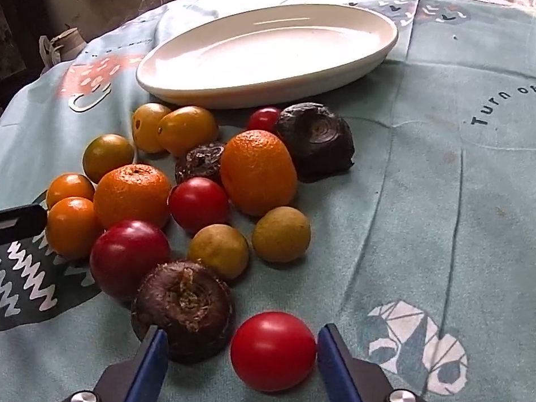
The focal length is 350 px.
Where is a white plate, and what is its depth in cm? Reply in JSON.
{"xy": [282, 53], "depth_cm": 31.3}
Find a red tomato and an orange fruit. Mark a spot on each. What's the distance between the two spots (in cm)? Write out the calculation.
Red tomato: at (272, 349), depth ≈ 11.2 cm
Orange fruit: at (256, 166), depth ≈ 16.5 cm
Gap in the image plane ≈ 7.3 cm
Depth gap = 16.5 − 11.2 = 5.3 cm
Total distance = √(gap in the image plane² + depth gap²) = √(7.3² + 5.3²) = 9.0 cm
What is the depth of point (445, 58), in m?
0.25
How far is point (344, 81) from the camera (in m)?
0.23
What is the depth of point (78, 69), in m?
0.44
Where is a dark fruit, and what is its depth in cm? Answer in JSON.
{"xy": [181, 298], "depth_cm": 13.8}
